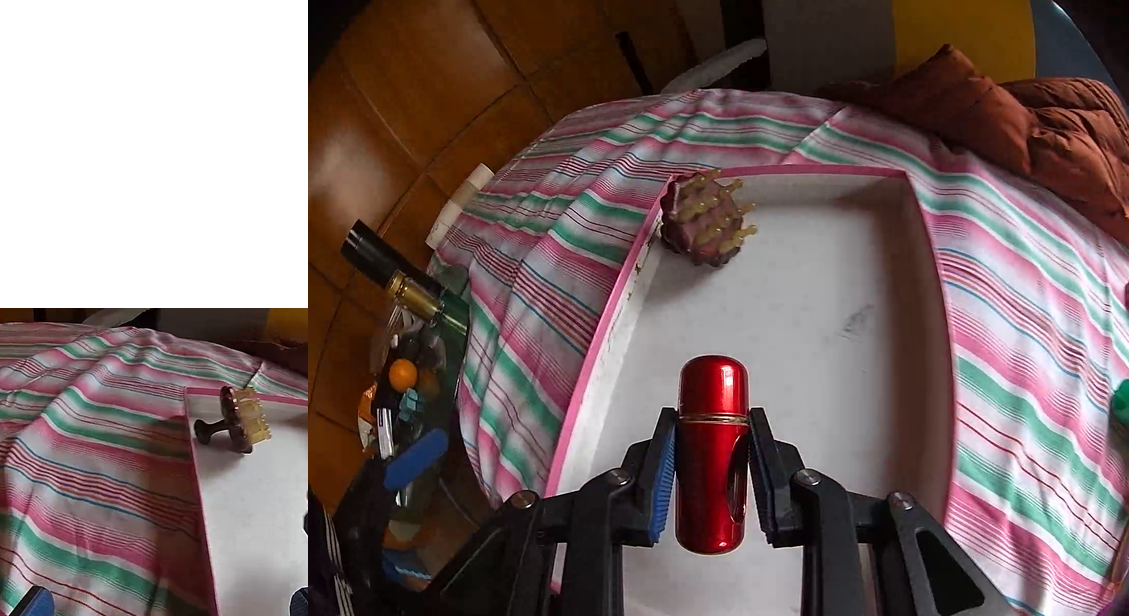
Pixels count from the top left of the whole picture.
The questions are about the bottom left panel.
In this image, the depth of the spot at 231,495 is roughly 23.8 centimeters.
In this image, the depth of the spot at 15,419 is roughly 31.9 centimeters.
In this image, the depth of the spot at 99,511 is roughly 22.4 centimeters.
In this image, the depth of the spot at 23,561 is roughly 18.1 centimeters.
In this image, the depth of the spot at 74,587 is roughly 17.2 centimeters.
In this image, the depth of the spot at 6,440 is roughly 27.3 centimeters.
